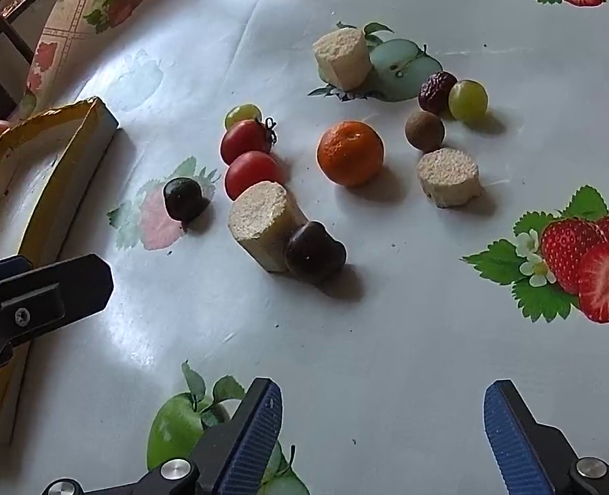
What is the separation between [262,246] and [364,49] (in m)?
0.149

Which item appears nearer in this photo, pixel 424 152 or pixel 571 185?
pixel 571 185

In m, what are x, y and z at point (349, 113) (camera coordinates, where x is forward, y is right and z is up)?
(0.261, 0.027, 0.087)

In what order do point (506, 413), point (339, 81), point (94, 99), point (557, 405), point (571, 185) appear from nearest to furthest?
point (506, 413), point (557, 405), point (571, 185), point (339, 81), point (94, 99)

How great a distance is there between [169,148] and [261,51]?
0.351 feet

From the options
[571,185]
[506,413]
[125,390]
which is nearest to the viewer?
[506,413]

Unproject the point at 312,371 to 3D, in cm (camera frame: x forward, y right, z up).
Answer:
(17.7, 0.3, -5.4)

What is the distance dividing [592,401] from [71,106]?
0.453m

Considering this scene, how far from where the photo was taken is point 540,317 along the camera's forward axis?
0.497 feet

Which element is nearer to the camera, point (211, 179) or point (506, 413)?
point (506, 413)

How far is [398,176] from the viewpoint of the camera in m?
0.221

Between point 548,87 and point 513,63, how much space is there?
1.30 inches

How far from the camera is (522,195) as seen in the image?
7.35 inches

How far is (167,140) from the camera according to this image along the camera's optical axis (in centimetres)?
31.3

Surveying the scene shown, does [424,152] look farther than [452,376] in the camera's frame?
Yes

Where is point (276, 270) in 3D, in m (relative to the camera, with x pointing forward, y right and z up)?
(0.212, -0.014, -0.012)

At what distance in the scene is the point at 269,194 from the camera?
0.679 feet

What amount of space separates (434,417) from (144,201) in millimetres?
237

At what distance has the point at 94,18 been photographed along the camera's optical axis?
0.450 metres

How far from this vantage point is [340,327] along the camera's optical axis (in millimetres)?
184

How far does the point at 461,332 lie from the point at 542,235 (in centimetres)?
6.2

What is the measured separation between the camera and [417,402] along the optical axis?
15.3 centimetres

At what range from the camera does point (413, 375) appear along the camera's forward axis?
0.159 metres
